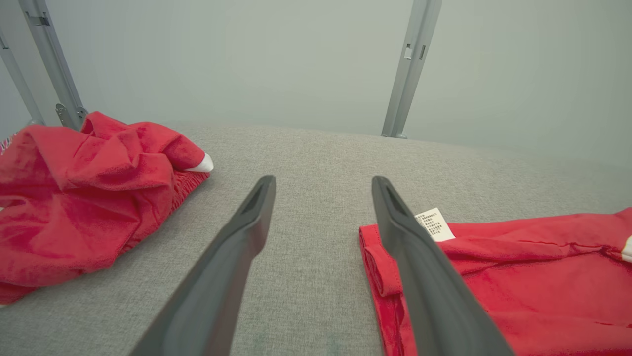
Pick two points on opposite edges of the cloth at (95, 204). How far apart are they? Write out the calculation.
Actual span ≈ 10.6 cm
Edge pixels: (67, 128), (115, 258)
Span in pixels = √((115 − 67)² + (258 − 128)²) = 139 px
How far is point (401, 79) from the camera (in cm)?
68.6
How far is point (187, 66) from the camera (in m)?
0.683
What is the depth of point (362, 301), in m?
0.186
